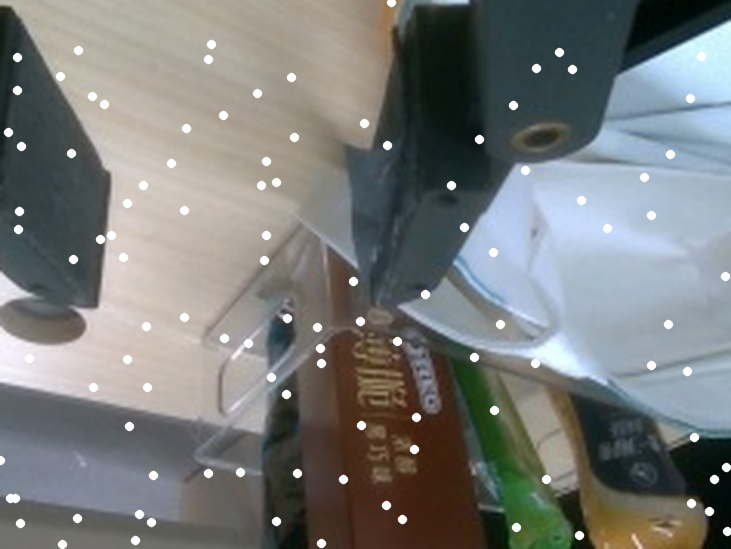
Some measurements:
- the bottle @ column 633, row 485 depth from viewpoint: 357mm.
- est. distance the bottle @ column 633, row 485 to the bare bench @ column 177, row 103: 292mm.
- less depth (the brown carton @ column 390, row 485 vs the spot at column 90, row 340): The brown carton @ column 390, row 485.
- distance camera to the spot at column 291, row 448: 310mm.
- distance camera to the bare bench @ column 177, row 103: 269mm.
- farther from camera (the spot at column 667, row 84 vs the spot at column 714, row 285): The spot at column 714, row 285.
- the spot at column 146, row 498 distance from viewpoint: 2289mm.
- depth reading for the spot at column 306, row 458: 282mm.
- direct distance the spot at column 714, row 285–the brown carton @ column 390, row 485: 193mm.
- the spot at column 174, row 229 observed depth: 327mm.
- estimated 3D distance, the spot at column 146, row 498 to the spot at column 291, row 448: 2231mm.
